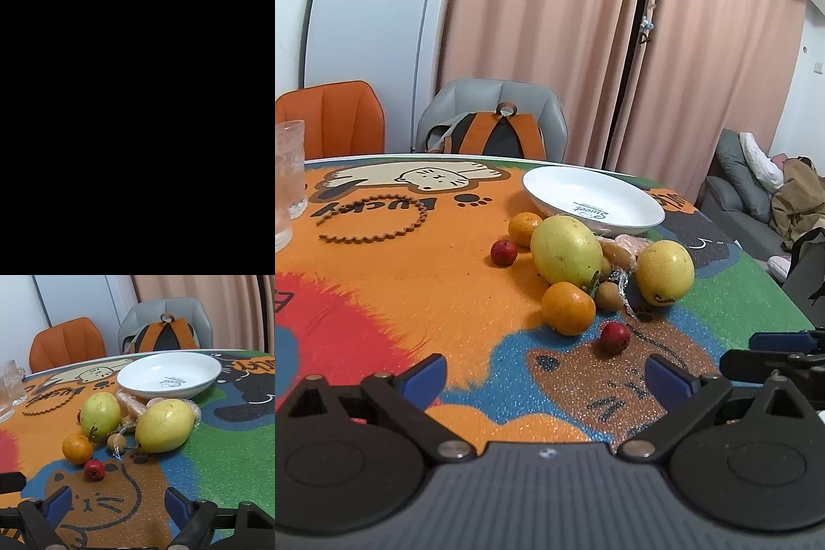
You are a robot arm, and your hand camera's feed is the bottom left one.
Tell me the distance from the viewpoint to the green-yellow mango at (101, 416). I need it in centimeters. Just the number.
28.0
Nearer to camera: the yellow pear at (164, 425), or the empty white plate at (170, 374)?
yellow pear
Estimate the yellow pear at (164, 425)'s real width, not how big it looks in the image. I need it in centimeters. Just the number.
7.7
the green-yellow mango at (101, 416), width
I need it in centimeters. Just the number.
6.7
